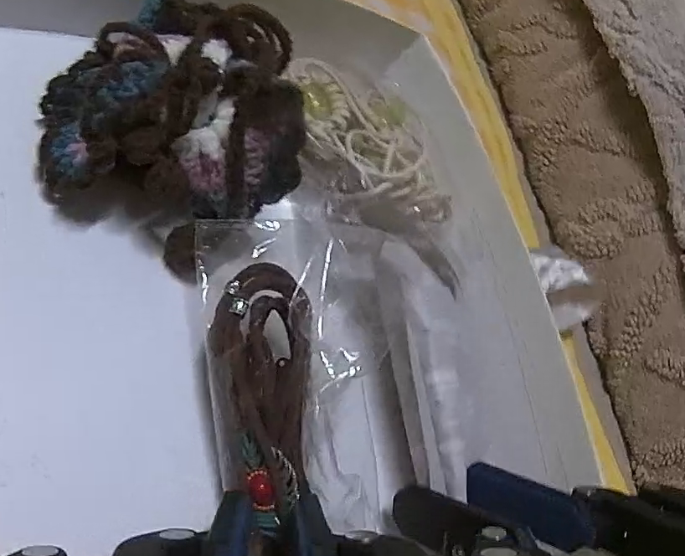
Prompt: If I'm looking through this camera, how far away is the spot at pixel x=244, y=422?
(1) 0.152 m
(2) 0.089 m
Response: 1

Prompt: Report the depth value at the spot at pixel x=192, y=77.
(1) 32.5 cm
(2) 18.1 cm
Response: 2

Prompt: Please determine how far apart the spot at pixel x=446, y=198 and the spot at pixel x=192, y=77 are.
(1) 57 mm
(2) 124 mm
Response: 2

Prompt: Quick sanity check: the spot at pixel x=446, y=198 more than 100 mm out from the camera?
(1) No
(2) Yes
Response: 2

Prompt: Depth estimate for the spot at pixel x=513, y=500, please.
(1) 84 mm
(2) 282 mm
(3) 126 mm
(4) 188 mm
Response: 4

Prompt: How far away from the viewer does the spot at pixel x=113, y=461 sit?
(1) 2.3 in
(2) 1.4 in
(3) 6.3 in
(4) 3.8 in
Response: 3

